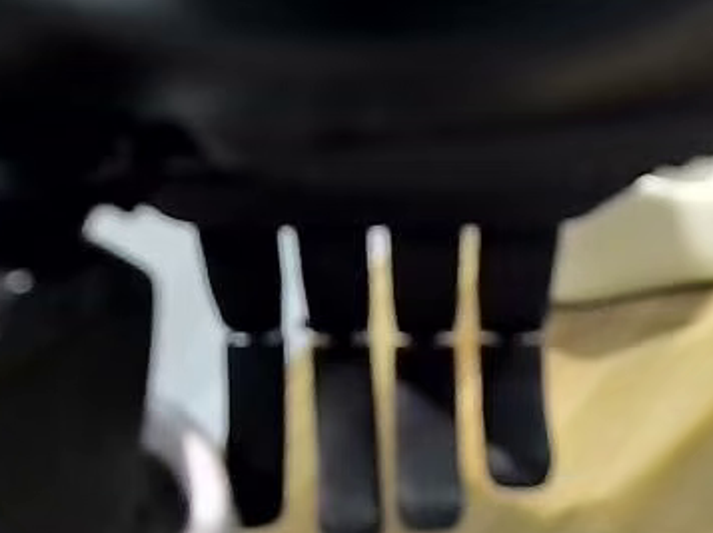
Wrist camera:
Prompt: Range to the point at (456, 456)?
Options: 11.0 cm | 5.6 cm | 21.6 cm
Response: 11.0 cm

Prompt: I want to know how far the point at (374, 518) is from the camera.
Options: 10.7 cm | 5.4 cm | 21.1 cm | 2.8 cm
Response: 10.7 cm

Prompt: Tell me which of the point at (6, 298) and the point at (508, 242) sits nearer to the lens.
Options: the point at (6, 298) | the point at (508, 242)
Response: the point at (6, 298)

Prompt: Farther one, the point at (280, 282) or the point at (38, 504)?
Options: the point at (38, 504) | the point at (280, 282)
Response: the point at (280, 282)

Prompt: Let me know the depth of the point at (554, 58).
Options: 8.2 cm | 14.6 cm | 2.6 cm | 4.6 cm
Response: 4.6 cm

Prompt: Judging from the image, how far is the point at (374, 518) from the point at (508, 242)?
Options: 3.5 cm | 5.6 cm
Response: 5.6 cm

